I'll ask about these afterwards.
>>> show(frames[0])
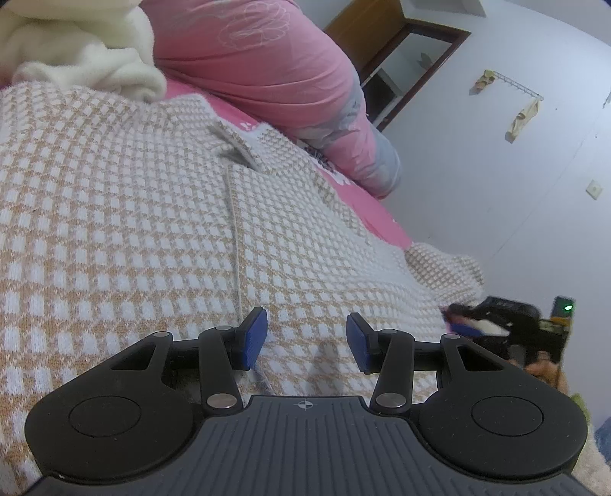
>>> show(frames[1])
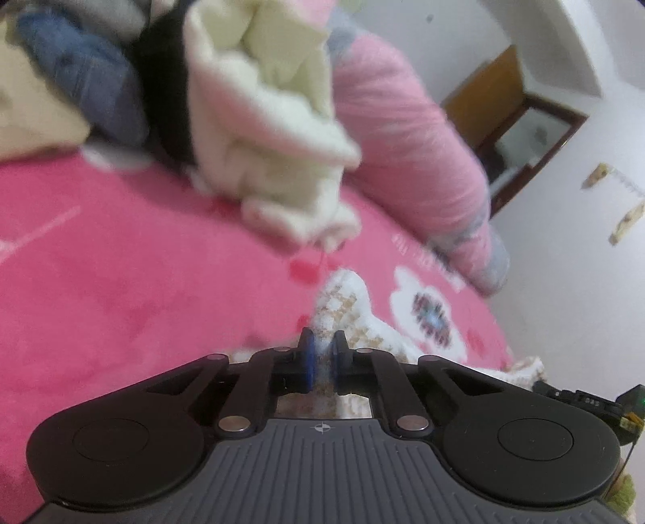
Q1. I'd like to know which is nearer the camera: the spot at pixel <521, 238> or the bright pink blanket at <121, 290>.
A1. bright pink blanket at <121, 290>

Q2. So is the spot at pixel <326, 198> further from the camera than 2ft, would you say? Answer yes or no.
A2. no

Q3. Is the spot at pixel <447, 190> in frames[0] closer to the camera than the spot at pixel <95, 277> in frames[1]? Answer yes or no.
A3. no

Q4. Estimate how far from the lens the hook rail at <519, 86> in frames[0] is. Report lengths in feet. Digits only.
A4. 4.0

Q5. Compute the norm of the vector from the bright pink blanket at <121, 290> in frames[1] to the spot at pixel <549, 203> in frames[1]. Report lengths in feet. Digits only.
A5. 7.2

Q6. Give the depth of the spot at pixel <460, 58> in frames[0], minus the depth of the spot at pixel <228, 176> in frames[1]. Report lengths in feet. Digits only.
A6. 4.1

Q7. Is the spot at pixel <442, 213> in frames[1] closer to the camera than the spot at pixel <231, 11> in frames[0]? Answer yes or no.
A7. no

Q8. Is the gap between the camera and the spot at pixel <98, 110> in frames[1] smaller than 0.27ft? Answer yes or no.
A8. no

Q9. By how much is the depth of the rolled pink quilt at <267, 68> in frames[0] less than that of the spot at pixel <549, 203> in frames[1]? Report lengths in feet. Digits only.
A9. 3.6

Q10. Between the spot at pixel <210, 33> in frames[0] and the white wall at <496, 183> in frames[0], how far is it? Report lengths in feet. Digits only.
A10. 5.0

